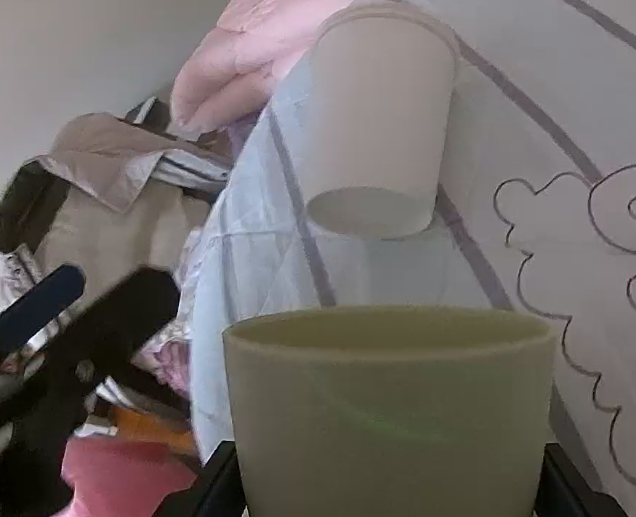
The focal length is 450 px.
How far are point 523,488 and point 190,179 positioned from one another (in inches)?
35.36

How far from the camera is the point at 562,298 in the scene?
5.36 inches

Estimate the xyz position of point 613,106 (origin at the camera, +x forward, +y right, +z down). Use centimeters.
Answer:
(15.1, 11.9, -7.0)

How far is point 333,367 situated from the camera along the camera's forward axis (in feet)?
0.233

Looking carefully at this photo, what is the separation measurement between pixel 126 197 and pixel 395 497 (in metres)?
0.867

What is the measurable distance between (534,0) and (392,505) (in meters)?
0.262

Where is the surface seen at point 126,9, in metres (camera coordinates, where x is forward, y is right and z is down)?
(2.051, -1.092, -1.405)

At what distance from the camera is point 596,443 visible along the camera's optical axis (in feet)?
0.355

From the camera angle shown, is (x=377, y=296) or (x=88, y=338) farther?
(x=377, y=296)

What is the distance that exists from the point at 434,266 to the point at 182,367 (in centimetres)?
63.2

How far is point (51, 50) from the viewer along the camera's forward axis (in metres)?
1.887

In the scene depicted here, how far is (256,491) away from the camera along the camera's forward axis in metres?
0.085

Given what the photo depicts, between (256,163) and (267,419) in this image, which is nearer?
(267,419)

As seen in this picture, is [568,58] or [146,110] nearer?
[568,58]

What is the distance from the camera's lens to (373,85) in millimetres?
170

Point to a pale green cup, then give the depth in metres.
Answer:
(389, 490), 0.070 metres

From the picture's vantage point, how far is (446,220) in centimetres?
18.3

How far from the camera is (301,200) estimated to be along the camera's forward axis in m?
0.251
